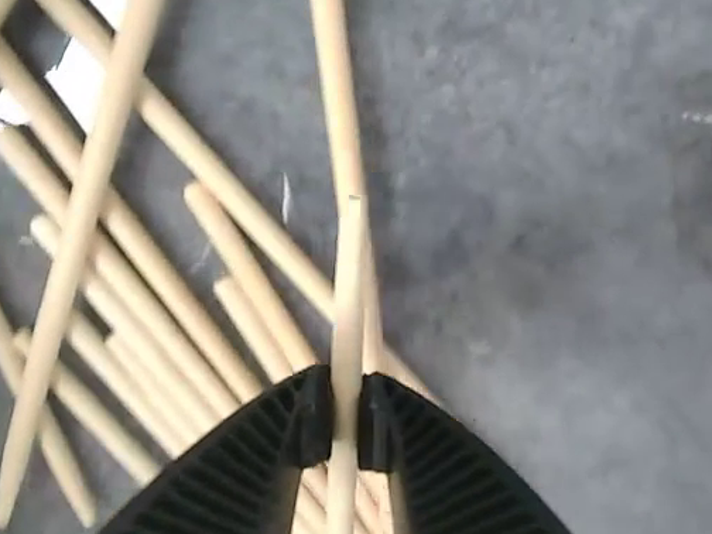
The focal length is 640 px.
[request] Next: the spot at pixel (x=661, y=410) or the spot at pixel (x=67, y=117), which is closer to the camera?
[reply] The spot at pixel (x=67, y=117).
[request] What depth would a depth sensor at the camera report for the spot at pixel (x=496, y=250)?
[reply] Roughly 14.1 cm.
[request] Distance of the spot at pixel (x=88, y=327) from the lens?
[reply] Roughly 15.4 cm.
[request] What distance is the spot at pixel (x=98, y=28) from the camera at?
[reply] Roughly 12.8 cm.
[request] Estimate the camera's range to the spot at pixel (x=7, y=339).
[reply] Roughly 15.6 cm.
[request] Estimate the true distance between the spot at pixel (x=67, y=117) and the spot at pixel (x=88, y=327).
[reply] Roughly 4.8 cm.
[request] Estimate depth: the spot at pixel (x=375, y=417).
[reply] Roughly 11.5 cm.
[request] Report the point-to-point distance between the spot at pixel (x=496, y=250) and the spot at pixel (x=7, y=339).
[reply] Roughly 11.6 cm.
